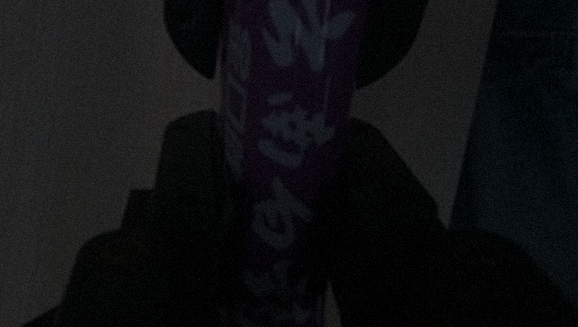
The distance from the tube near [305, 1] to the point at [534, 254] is 259 mm.
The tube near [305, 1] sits 64 mm from the camera.
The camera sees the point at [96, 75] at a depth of 176 mm.
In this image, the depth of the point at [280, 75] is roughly 68 mm.
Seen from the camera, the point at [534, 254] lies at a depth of 289 mm.
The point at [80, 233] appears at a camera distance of 187 mm.
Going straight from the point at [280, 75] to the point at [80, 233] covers 141 mm.
